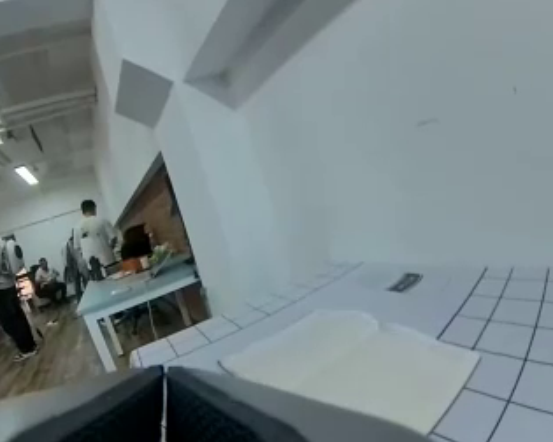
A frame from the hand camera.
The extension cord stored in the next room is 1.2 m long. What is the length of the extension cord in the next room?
The extension cord in the next room is 1.2 m long.
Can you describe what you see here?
A pale cream, flat item and a small dark object lie on a white surface with black grid lines next to a white wall, while on the left several people are in a room with a wooden floor and a desk.
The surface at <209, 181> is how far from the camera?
Roughly 0.874 meters
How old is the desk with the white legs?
I can't tell the desk's age from this photo.
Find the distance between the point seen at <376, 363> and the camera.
Roughly 0.326 meters
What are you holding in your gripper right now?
I don't appear to be holding anything in my gripper.
